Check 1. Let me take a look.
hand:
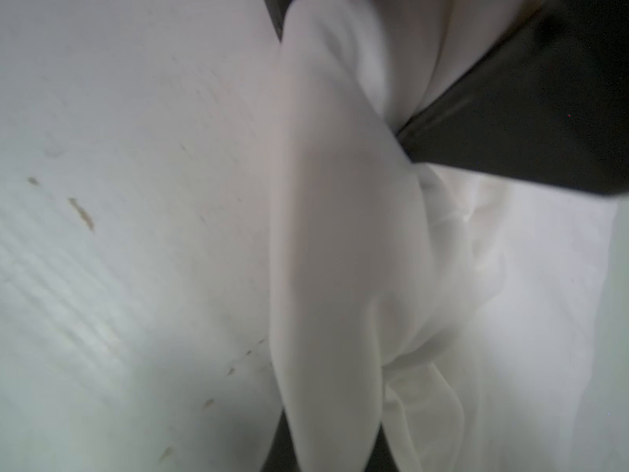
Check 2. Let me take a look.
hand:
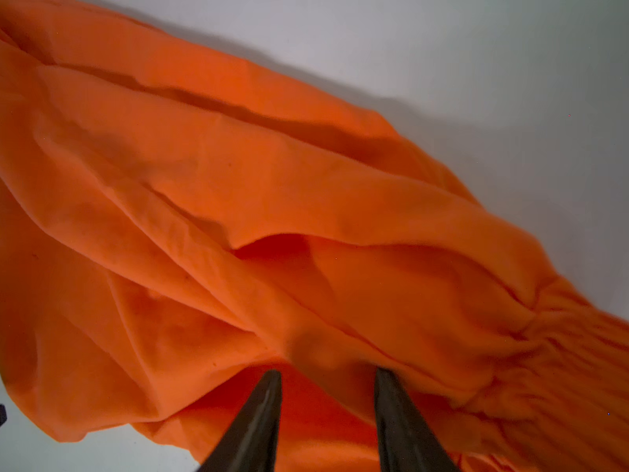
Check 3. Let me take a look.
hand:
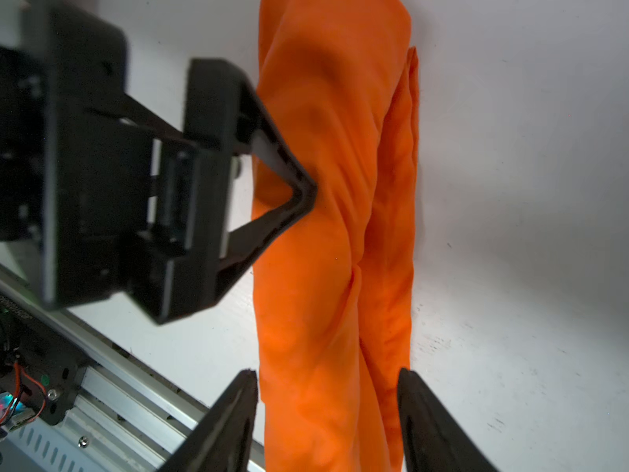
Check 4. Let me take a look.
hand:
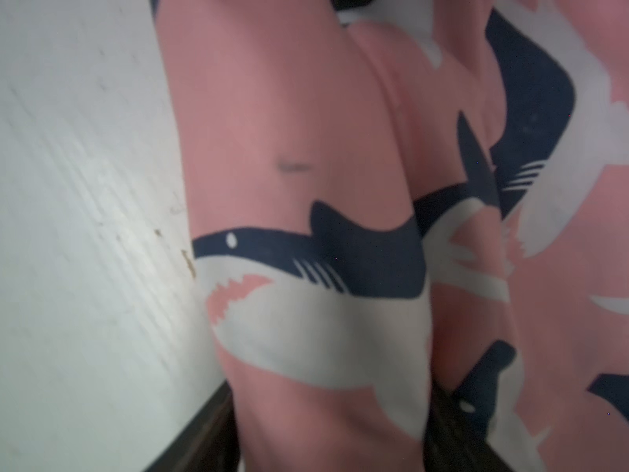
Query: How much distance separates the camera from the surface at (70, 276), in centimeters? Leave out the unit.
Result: 8.1
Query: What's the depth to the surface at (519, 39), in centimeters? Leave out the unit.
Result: 9.7
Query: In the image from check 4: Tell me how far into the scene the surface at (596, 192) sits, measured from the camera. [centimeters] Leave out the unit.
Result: 10.9
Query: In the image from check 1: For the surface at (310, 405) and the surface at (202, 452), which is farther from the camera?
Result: surface at (202, 452)
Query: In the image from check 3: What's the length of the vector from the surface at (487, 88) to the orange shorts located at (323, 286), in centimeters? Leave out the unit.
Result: 17.6
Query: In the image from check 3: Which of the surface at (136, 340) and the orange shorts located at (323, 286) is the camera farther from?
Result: surface at (136, 340)
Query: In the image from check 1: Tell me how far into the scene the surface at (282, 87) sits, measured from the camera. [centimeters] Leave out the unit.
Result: 10.0
